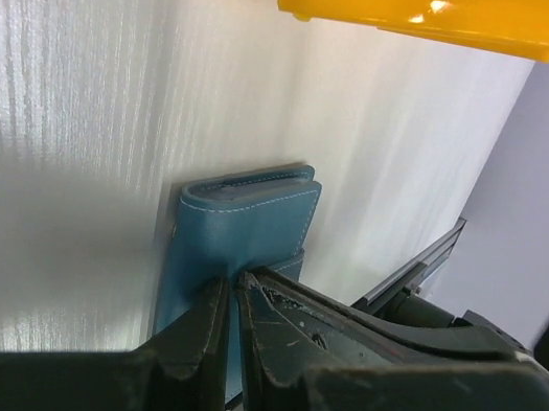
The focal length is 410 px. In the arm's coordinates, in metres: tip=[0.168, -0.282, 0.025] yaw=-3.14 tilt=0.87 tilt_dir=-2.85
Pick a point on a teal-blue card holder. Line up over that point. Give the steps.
Teal-blue card holder: pixel (245, 226)
Spot straight below the gripper: (198, 263)
Offset right in the image: about 0.011 m
Offset up in the image: about 0.019 m
Image right, in the arm's axes = (cos(yaw), sin(yaw)) = (cos(-3.14), sin(-3.14)) = (-1.000, -0.002)
Image up, in the arm's axes = (-sin(yaw), cos(yaw)) = (0.002, -1.000)
Move = offset right * image right + offset up * image up = 0.011 * (-1.000, -0.002) + 0.019 * (0.002, -1.000) = (-0.011, -0.019) m
Goal = tip + move = (0.168, -0.282) + (-0.011, -0.019) = (0.157, -0.301) m
Length of the move = sqrt((-0.011)^2 + (-0.019)^2) = 0.022 m
Lined up before moving (within 0.02 m)? 0.022 >= 0.02, so no
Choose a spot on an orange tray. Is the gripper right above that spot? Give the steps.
Orange tray: pixel (433, 12)
Spot straight below the gripper: (198, 263)
Offset right in the image: about 0.025 m
Offset up in the image: about 0.090 m
Image right, in the arm's axes = (cos(yaw), sin(yaw)) = (cos(-3.14), sin(-3.14)) = (-1.000, -0.002)
Image up, in the arm's axes = (-sin(yaw), cos(yaw)) = (0.002, -1.000)
Move = offset right * image right + offset up * image up = 0.025 * (-1.000, -0.002) + 0.090 * (0.002, -1.000) = (-0.025, -0.090) m
Goal = tip + move = (0.168, -0.282) + (-0.025, -0.090) = (0.143, -0.372) m
Length of the move = sqrt((-0.025)^2 + (-0.090)^2) = 0.093 m
Lined up (within 0.02 m)? 0.093 >= 0.02, so no
